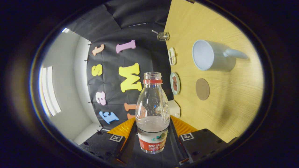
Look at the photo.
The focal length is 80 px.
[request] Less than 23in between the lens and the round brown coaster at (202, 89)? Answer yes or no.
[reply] yes
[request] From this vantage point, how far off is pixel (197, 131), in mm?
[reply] 65
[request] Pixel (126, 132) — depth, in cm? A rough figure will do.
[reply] 8
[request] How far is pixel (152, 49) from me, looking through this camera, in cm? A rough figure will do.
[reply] 78
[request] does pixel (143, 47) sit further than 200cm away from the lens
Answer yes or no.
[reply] no
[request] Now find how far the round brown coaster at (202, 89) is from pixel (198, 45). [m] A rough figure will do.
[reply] 0.21
